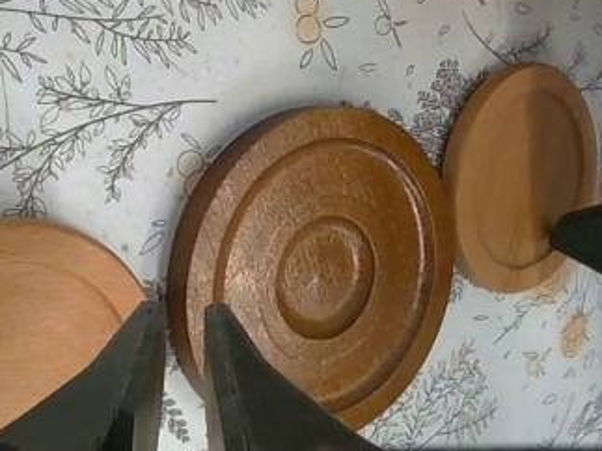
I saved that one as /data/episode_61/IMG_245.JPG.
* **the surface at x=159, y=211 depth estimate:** 20.4 cm.
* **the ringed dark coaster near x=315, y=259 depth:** 23.4 cm.
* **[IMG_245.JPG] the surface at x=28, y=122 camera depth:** 17.7 cm.
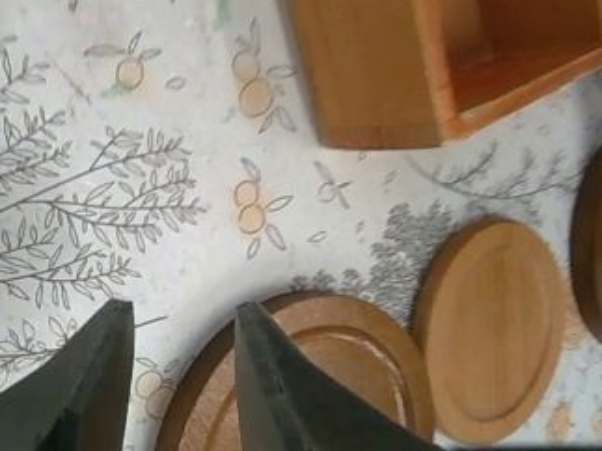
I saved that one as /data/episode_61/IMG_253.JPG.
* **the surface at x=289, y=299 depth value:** 22.6 cm.
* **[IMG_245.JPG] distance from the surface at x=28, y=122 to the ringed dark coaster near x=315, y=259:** 10.0 cm.
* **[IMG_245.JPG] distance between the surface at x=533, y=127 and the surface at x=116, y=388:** 23.7 cm.
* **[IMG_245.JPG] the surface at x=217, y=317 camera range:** 13.0 cm.
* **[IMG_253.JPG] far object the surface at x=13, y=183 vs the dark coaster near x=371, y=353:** The dark coaster near x=371, y=353.
